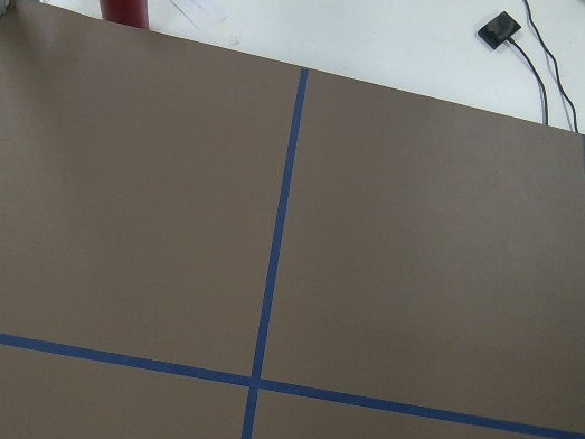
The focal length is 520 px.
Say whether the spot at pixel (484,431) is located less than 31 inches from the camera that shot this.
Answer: Yes.
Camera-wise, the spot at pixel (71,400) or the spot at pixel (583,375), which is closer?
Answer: The nearer one is the spot at pixel (71,400).
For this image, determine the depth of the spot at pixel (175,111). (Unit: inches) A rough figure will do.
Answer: Its depth is about 24 inches.
